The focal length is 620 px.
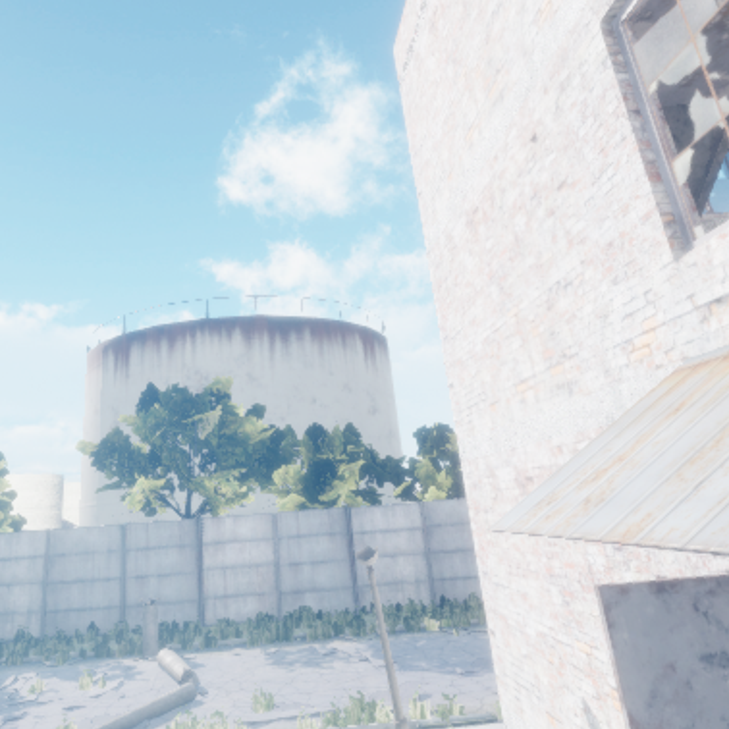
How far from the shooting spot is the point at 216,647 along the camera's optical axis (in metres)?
20.2

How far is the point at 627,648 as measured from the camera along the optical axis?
3.98 meters

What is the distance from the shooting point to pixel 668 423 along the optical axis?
3.76 m

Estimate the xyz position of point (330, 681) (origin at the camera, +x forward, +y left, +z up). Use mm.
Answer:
(15946, 942, -7309)

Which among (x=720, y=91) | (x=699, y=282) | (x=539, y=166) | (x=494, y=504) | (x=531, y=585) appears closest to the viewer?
(x=699, y=282)

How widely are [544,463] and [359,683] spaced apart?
1058 centimetres

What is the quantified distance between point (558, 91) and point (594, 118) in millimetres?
743

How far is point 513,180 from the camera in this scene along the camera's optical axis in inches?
284

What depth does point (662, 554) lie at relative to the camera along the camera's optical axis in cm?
548

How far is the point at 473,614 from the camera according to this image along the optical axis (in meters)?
22.3

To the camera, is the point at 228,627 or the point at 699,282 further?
the point at 228,627

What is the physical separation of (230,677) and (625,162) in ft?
52.2

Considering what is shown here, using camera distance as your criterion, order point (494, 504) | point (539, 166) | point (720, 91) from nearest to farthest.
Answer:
point (539, 166) → point (720, 91) → point (494, 504)

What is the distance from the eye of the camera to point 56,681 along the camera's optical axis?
54.9ft

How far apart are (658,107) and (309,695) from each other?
14.0 m

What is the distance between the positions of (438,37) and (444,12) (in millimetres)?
424

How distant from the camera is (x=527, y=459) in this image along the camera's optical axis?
7.82 m

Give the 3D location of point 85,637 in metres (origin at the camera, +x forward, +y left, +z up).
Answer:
(22.12, 9.82, -9.32)

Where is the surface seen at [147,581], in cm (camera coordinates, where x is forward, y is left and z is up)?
(2389, 829, -798)

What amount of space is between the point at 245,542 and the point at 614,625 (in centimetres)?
2231

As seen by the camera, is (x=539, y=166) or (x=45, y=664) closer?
(x=539, y=166)

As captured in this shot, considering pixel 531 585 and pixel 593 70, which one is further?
pixel 531 585

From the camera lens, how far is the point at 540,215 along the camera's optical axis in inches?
263
